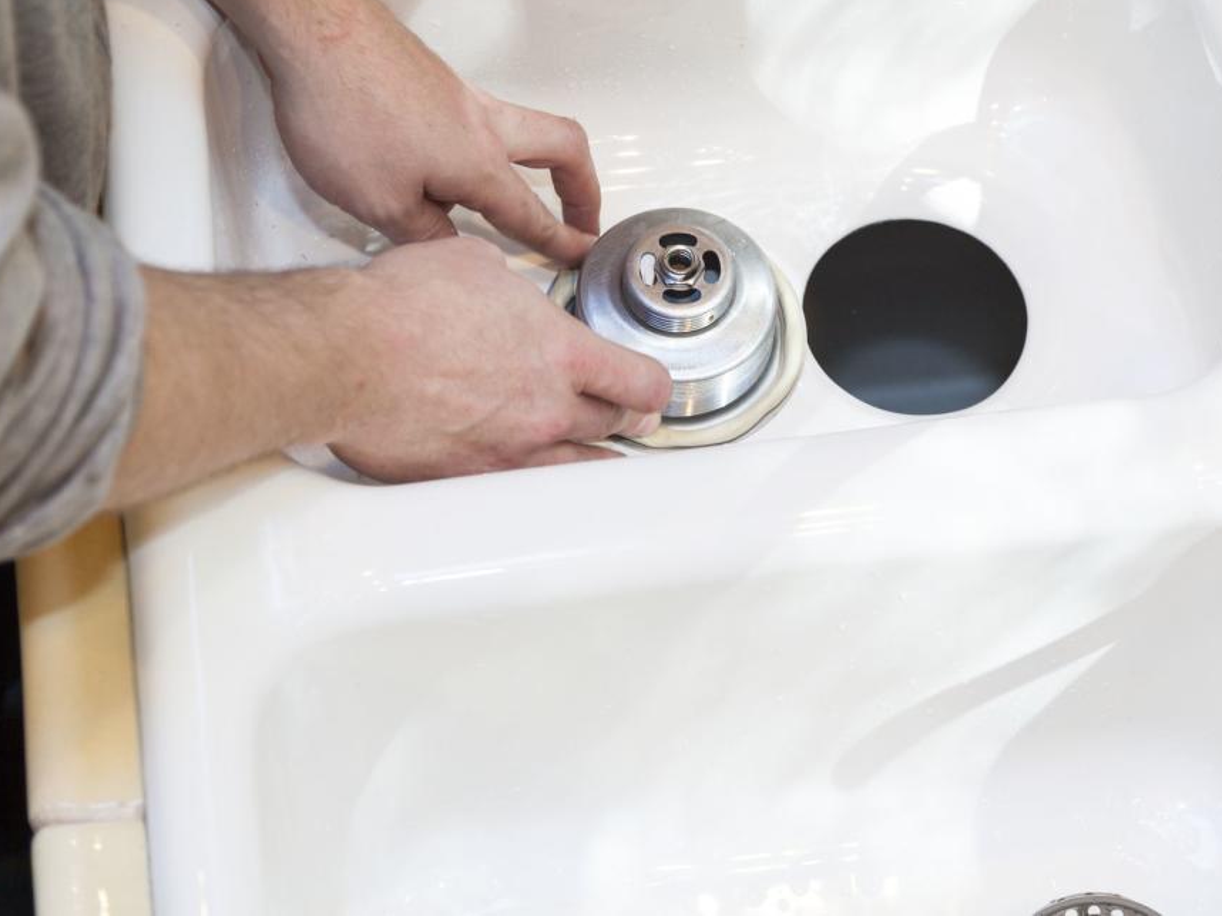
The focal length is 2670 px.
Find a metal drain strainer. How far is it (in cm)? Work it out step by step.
Location: (685, 302)
Edge pixels: (610, 228), (761, 378)
Size in pixels = sqrt((761 - 610)^2 + (378 - 228)^2) = 213 px
Physical size: about 9.6 cm
Distance from the camera = focal length * physical size / size in pixels = 2670 * 9.6 / 213 = 120.3 cm
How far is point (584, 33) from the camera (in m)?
1.270
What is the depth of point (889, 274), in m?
1.274
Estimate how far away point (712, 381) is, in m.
1.199
